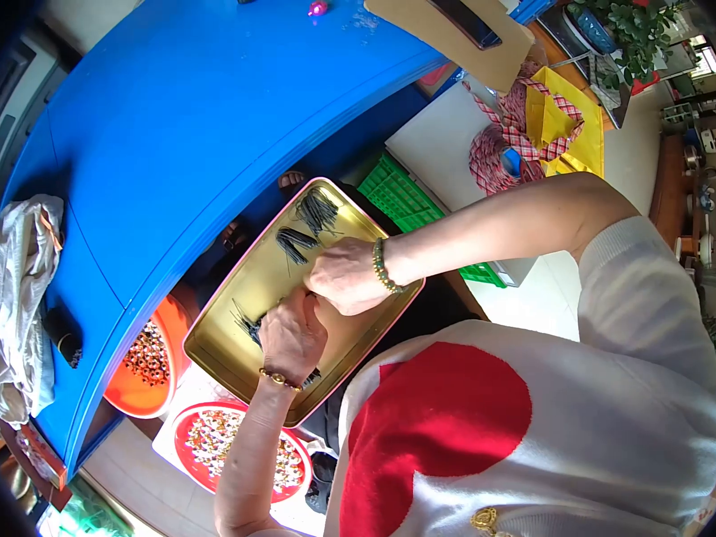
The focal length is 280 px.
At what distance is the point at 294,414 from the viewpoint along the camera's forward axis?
0.358 metres

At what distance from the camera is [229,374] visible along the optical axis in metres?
0.358

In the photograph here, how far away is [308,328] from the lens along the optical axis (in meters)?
0.276

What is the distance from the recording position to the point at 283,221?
361 mm

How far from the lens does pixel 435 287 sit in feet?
1.703

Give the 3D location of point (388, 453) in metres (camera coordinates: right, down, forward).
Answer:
(0.022, 0.139, 0.171)

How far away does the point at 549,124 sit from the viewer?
474 mm

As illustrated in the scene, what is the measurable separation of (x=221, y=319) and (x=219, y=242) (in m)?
0.482

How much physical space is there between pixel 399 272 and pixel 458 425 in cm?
13.5

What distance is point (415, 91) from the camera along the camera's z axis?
818mm

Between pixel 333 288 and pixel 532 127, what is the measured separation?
68.3 cm

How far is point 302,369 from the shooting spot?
0.255 meters

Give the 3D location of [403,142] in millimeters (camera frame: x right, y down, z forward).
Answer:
(90, -256, 509)

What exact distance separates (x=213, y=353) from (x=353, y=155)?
719 mm

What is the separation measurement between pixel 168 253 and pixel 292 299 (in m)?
0.174

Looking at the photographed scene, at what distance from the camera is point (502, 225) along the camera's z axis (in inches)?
7.37

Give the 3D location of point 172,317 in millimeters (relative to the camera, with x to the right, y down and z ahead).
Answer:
(-424, 110, 516)

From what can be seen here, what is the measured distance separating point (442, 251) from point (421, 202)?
0.459 metres
